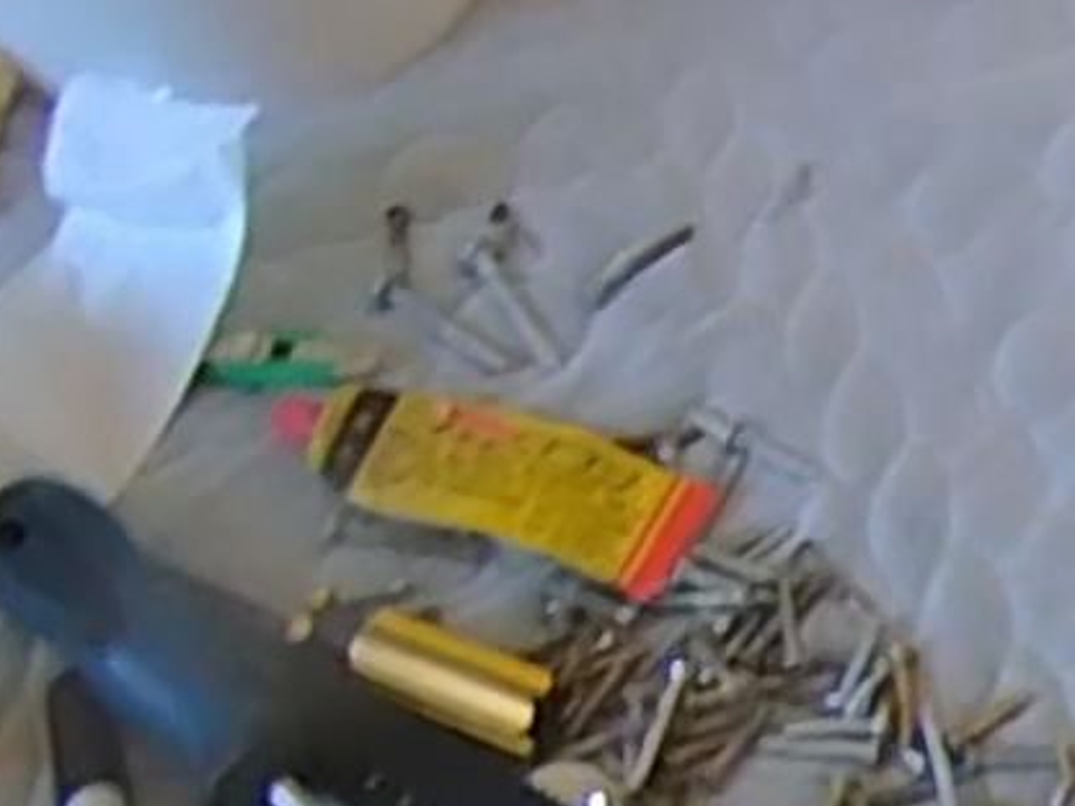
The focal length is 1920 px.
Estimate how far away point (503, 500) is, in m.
0.478
